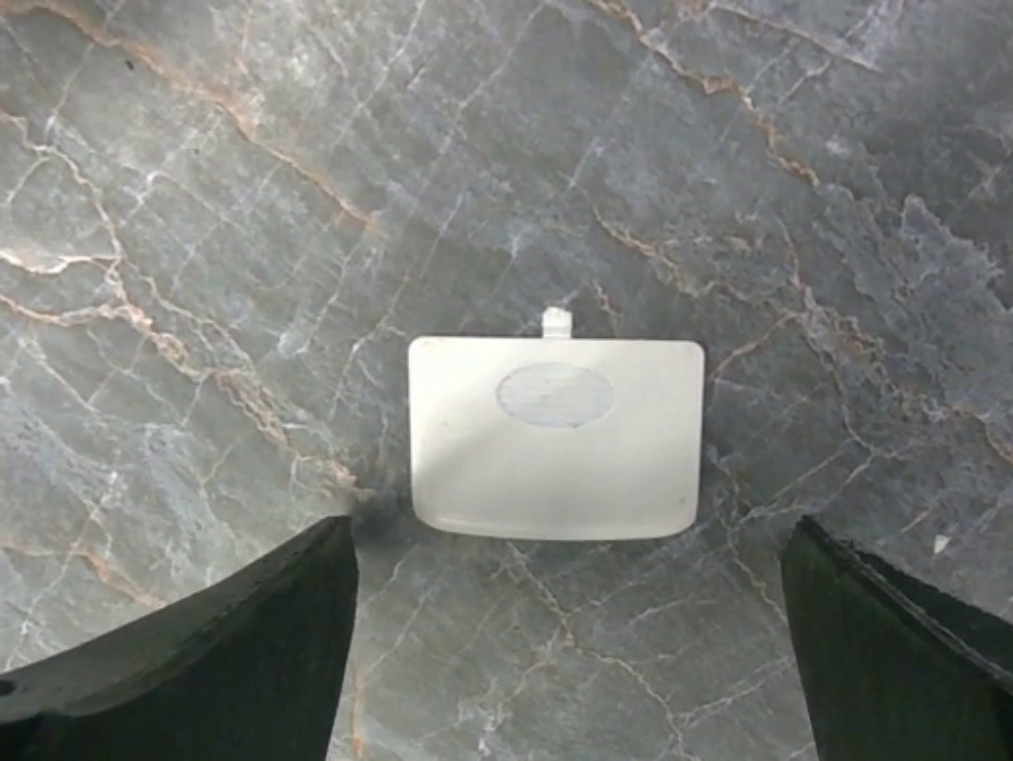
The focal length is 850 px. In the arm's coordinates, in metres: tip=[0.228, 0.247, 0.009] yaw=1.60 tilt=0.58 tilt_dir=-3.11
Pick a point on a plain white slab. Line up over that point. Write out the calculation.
Plain white slab: at (556, 423)
Spot straight below the gripper: (569, 526)
Offset right in the picture ≈ -0.001 m
Offset up in the picture ≈ 0.020 m
Picture right, in the arm's axes = (cos(yaw), sin(yaw)) = (cos(1.60), sin(1.60)) = (-0.029, 1.000)
Picture up, in the arm's axes = (-sin(yaw), cos(yaw)) = (-1.000, -0.029)
Move = offset right × picture right + offset up × picture up = -0.001 × (-0.029, 1.000) + 0.020 × (-1.000, -0.029) = (-0.020, -0.002) m
New position = tip + move = (0.228, 0.247) + (-0.020, -0.002) = (0.208, 0.245) m
Distance to move = √((-0.020)² + (-0.002)²) = 0.02010 m
Already lined up (within 0.02 m)? 0.02010 ≥ 0.02, so no
